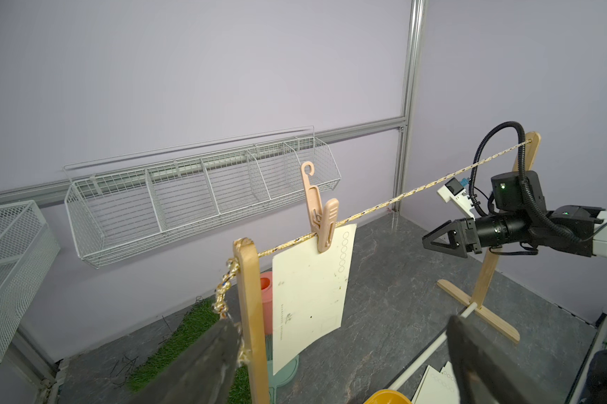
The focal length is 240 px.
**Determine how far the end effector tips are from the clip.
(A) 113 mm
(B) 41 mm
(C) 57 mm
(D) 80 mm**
A

